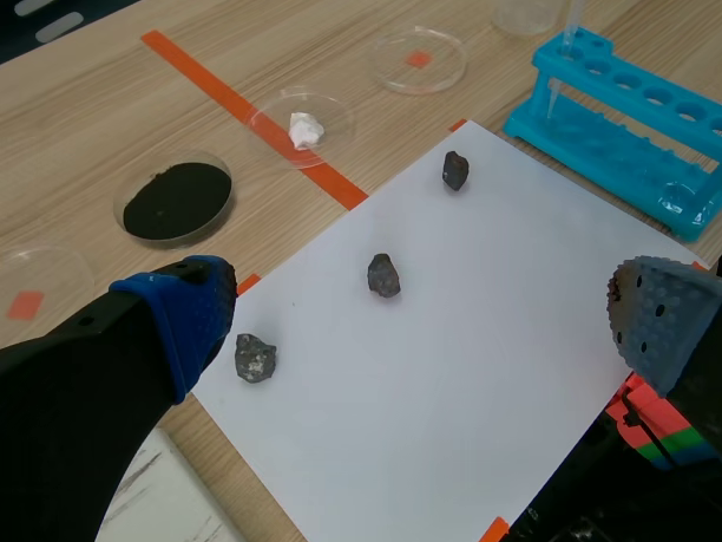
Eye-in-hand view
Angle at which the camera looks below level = 58 deg
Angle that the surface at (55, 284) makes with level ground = 0 deg
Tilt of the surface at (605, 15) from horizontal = 0 deg
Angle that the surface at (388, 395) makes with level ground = 0 deg
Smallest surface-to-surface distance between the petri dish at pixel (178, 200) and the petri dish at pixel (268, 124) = 3 centimeters
